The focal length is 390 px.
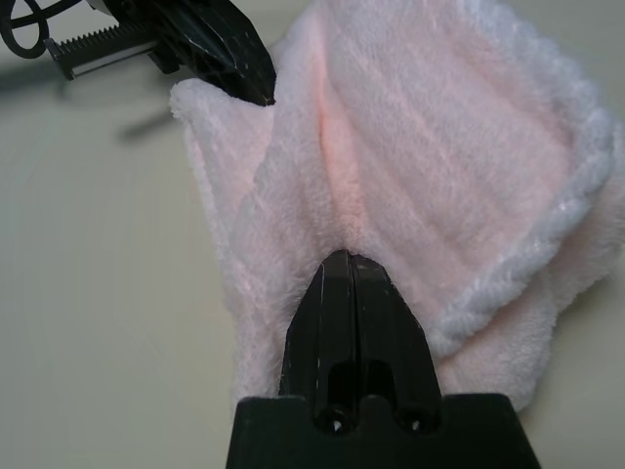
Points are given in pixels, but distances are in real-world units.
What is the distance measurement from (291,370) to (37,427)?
0.080m

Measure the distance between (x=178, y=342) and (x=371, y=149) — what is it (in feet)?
0.286

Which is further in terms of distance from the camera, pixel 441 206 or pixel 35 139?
pixel 35 139

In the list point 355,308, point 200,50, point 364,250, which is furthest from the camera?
point 200,50

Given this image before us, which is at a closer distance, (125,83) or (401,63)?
(401,63)

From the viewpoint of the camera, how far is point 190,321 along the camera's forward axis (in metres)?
0.124

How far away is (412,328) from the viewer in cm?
8.7

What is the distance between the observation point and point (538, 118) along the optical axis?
0.103 meters

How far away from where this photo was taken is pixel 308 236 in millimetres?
121

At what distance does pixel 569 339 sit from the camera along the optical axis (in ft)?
0.378

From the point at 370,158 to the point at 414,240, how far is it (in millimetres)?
32

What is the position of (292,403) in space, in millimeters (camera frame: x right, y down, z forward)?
(-2, 28, 65)

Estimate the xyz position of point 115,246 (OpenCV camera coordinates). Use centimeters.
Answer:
(-7.2, 0.4, 14.4)

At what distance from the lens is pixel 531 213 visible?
9.6cm

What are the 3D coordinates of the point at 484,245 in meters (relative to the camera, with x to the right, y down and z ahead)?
(0.047, 0.003, 0.101)

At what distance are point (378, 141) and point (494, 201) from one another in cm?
4.1

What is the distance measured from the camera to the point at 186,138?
169mm

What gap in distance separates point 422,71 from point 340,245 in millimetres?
61

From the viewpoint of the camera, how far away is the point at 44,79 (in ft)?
0.743

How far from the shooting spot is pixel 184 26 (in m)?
0.176

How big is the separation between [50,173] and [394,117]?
6.02 inches

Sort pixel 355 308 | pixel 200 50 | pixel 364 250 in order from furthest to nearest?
pixel 200 50 → pixel 364 250 → pixel 355 308

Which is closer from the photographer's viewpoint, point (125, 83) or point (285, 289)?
point (285, 289)
